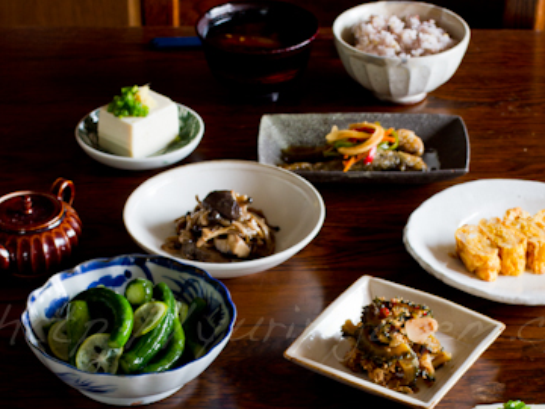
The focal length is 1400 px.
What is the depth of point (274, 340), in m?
1.053
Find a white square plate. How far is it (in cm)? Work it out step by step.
Location: (350, 305)
Edges: (294, 341), (492, 341)
Size in pixels = 492 - 294 = 198 px
True size ≈ 14.5 cm
Distance = focal length × true size / size in pixels = 1400 × 14.5 / 198 = 102.5 cm
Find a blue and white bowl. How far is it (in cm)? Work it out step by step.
Location: (118, 280)
Edges: (24, 330), (235, 315)
Size in pixels = √((235 - 24)² + (330 - 315)²) = 212 px
True size ≈ 15.3 cm
Distance = focal length × true size / size in pixels = 1400 × 15.3 / 212 = 101.0 cm
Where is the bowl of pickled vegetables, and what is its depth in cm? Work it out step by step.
Location: (129, 326)
Edges: (24, 334), (233, 320)
Size in pixels = √((233 - 24)² + (334 - 320)²) = 209 px
True size ≈ 14.8 cm
Distance = focal length × true size / size in pixels = 1400 × 14.8 / 209 = 99.1 cm
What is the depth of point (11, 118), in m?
1.325
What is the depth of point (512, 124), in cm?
132.5
